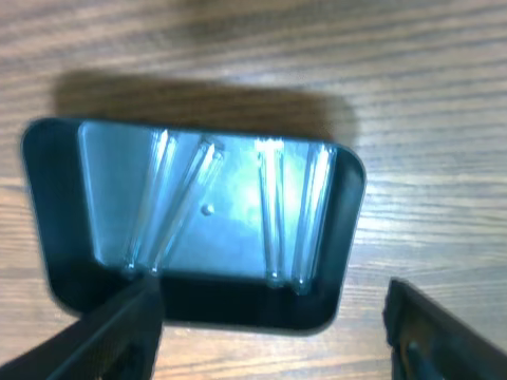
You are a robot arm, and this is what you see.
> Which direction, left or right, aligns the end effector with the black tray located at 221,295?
left
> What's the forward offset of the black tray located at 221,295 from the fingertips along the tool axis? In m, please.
0.095 m
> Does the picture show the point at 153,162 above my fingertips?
yes
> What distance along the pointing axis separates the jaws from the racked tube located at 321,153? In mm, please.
132 mm
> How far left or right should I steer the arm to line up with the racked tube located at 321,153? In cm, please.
right by 2.2 cm
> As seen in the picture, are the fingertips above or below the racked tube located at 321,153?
below
